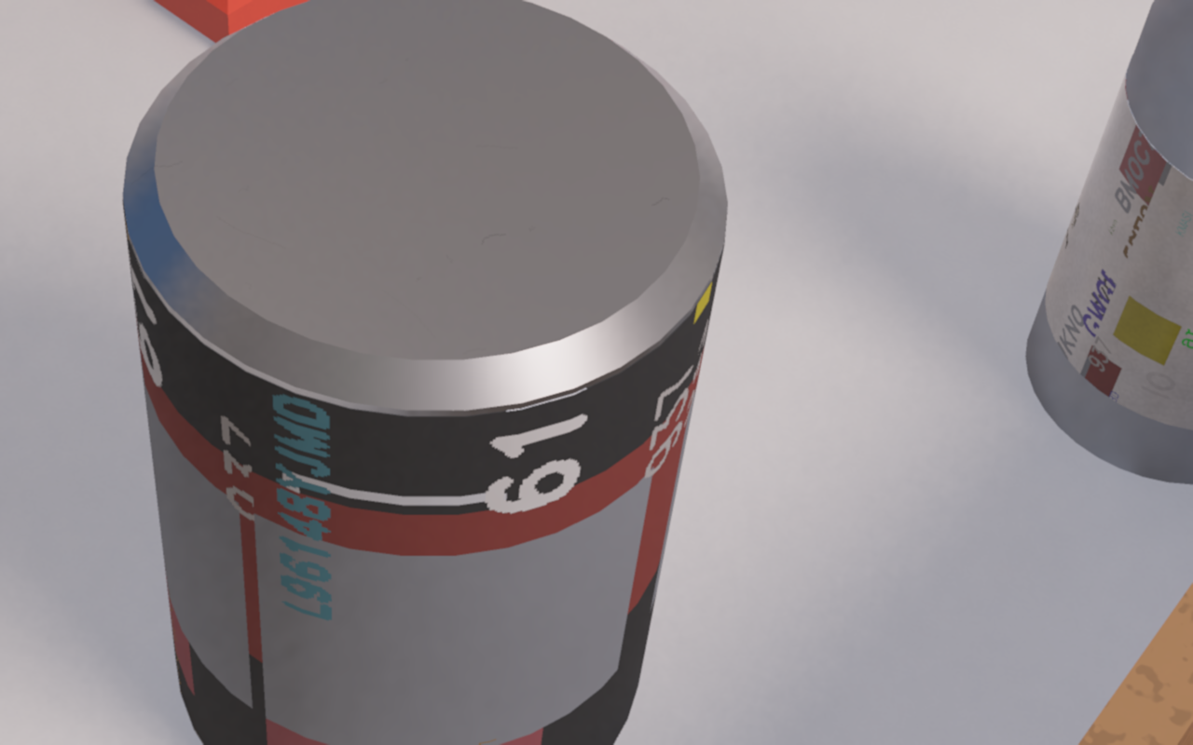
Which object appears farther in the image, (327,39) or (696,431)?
(696,431)

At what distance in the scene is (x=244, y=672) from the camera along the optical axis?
28.2 centimetres

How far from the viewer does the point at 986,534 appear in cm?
36.0

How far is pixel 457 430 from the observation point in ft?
0.76

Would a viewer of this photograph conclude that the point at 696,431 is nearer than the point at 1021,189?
Yes

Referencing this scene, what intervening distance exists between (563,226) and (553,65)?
2.9cm

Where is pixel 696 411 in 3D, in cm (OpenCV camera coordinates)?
(1.8, 0.7, 37.2)

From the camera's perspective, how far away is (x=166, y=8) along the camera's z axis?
1.406 feet

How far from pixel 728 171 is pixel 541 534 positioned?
0.18 metres

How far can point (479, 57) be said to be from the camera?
0.863ft

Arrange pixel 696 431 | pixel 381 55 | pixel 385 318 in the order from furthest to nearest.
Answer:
pixel 696 431 → pixel 381 55 → pixel 385 318

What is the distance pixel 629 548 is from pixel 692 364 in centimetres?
2.9

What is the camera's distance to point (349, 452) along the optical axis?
23.5cm

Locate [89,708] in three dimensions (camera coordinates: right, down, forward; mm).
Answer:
(-79, 52, 321)

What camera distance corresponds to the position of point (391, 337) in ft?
0.76

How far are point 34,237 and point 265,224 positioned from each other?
0.526 ft

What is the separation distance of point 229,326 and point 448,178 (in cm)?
3.4

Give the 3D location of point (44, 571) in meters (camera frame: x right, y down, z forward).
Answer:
(-0.090, 0.033, 0.337)

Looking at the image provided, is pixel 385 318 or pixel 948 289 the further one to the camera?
pixel 948 289

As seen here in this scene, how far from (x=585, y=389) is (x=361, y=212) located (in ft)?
0.11

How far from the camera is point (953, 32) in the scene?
45.1 cm

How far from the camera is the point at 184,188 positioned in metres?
0.24

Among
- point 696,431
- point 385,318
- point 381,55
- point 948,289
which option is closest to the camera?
point 385,318
